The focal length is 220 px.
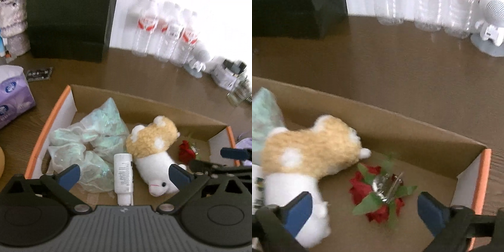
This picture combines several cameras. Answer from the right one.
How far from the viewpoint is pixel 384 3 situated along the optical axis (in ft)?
1.337

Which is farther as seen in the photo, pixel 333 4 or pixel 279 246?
pixel 333 4

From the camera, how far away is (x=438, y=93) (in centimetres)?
31.8

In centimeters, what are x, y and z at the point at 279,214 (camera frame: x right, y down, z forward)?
(-4.5, 4.0, 8.9)

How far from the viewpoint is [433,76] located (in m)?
0.340

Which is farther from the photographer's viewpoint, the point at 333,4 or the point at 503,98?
the point at 333,4

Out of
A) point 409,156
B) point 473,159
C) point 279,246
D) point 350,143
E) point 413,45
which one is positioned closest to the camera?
point 279,246

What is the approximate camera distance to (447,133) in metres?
0.188

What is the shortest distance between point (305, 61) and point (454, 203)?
1.098ft

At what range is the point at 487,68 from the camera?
355mm

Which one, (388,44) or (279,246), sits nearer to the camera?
(279,246)

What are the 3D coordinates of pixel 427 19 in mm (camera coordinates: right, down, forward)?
(104, -223, 416)

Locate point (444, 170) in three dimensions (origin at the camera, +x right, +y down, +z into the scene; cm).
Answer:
(7.2, 4.6, 22.8)

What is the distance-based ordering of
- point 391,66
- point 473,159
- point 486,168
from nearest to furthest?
point 486,168
point 473,159
point 391,66

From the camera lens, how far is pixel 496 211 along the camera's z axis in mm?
210

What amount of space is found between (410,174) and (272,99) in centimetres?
18.6

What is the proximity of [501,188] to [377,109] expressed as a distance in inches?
6.81

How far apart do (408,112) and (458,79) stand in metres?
0.113

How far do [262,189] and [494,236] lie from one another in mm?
215

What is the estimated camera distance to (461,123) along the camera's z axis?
11.15 inches

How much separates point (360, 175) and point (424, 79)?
7.91 inches

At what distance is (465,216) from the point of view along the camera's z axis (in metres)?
0.082

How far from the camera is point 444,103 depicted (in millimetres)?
305
